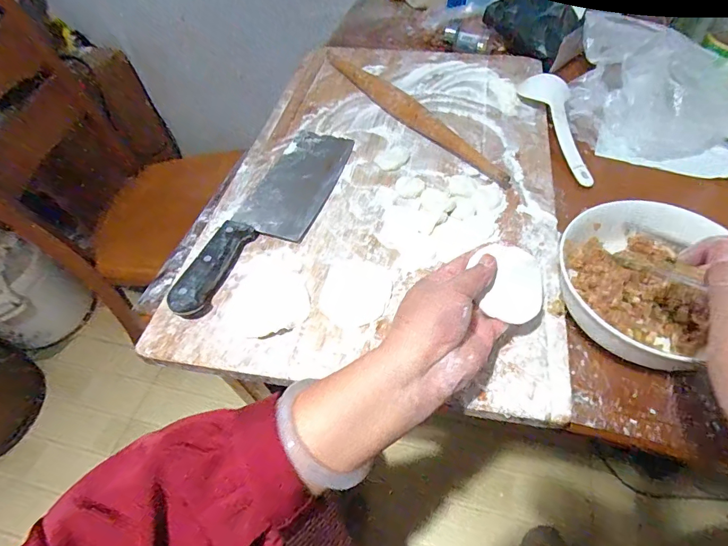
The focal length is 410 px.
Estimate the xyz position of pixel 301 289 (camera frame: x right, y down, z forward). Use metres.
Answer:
(-0.062, 0.016, 0.416)

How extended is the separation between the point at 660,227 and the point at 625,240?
33 mm

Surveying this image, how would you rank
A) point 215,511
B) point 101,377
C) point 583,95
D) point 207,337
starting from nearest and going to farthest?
point 215,511
point 207,337
point 583,95
point 101,377

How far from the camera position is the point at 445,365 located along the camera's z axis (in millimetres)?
267

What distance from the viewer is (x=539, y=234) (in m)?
0.44

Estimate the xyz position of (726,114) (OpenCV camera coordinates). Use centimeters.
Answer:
(48.8, -21.3, 52.1)

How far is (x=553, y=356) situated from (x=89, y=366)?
134.9 cm

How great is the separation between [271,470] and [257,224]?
0.908ft

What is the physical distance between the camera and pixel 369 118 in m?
0.60

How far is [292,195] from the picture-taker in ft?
1.65

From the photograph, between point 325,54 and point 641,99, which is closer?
point 641,99

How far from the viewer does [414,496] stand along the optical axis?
104.0 centimetres

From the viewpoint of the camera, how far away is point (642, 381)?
348mm

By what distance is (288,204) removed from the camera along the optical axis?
49.1cm

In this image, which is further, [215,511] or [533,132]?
[533,132]

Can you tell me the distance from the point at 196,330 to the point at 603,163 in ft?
1.79

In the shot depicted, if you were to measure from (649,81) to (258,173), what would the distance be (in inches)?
20.31

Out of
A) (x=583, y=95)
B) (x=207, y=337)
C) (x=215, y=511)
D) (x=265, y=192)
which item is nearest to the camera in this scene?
(x=215, y=511)

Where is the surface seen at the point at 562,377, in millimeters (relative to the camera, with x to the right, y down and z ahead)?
(171, 90, 342)

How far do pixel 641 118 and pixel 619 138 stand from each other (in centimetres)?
3.3

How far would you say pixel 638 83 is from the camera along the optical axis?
512 millimetres

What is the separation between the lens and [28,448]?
1.19 metres

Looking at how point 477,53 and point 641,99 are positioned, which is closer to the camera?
point 641,99
